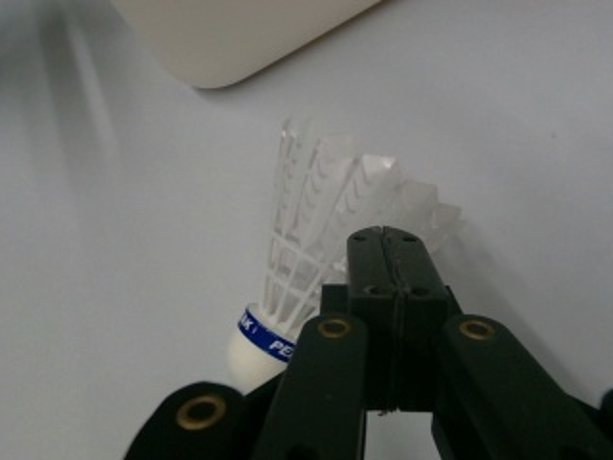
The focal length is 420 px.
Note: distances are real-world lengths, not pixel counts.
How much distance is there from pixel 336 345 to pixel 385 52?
173 mm

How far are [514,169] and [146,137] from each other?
178 millimetres

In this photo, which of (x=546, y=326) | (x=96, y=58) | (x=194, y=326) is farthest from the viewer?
(x=96, y=58)

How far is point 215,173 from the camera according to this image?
0.20 m

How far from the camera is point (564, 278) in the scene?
12.7 cm

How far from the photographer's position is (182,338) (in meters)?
0.16

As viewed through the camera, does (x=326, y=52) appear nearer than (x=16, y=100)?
Yes

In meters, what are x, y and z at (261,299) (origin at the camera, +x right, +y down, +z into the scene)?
(-0.016, 0.025, 0.151)

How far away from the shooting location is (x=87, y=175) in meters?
0.22

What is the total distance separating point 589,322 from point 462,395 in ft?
0.28

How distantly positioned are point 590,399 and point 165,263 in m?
0.16

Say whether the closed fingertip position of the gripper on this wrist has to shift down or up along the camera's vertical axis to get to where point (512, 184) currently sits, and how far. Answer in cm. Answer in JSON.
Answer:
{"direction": "up", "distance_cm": 2.3}

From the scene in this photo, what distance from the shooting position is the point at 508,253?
5.38 inches

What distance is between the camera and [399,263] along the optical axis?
0.284 ft

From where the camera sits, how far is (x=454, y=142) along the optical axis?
164mm

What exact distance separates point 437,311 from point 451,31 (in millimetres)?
169

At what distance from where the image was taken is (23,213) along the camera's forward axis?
0.733ft

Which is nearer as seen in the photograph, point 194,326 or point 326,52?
point 194,326

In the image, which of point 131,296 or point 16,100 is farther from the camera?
point 16,100

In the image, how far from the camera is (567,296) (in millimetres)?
125

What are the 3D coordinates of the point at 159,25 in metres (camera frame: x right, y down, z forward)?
(-0.061, -0.086, 0.180)

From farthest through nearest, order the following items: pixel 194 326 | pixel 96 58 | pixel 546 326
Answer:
pixel 96 58 > pixel 194 326 > pixel 546 326

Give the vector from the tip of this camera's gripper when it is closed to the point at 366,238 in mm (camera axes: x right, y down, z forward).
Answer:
(-2, -4, -9)

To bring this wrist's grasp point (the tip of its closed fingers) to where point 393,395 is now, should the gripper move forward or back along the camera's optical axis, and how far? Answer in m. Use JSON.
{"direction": "back", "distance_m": 0.035}

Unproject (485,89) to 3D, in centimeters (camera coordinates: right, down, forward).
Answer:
(7.6, -6.0, 17.2)

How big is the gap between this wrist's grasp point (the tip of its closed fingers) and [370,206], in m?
0.03
